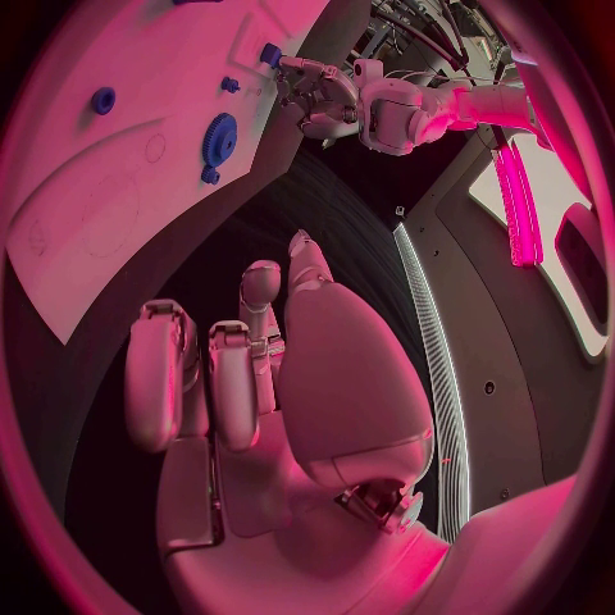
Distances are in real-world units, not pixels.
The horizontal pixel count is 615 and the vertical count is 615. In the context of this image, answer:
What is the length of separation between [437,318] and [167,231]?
1.819m

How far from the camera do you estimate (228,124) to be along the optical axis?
6.22 inches

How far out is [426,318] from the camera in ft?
4.658

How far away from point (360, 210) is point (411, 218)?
3.191 ft

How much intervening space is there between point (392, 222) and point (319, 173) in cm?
144.6

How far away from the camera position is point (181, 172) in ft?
0.483

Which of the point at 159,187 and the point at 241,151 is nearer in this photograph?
the point at 159,187

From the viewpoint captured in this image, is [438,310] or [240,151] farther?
[438,310]

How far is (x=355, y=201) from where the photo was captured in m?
2.189

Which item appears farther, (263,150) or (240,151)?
(263,150)

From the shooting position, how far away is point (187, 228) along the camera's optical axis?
0.776 ft

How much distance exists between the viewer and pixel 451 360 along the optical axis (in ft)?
3.373

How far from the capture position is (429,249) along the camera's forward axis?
1714mm

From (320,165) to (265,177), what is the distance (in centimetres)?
221.6

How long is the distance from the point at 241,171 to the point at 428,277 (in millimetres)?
1980

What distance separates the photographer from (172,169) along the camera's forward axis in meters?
0.132

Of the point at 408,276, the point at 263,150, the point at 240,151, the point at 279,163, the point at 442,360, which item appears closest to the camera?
the point at 240,151

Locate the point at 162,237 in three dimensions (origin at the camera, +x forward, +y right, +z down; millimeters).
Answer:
(182, -190, -75)

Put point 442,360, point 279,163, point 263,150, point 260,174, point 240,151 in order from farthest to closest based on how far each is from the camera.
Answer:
point 442,360 → point 279,163 → point 260,174 → point 263,150 → point 240,151

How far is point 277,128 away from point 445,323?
164.6 cm

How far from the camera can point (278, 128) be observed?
0.330 meters

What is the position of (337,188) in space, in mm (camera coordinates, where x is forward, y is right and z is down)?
(2042, 465, -1241)

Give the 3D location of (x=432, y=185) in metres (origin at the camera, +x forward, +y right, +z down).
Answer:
(2.080, 2.132, -1.599)
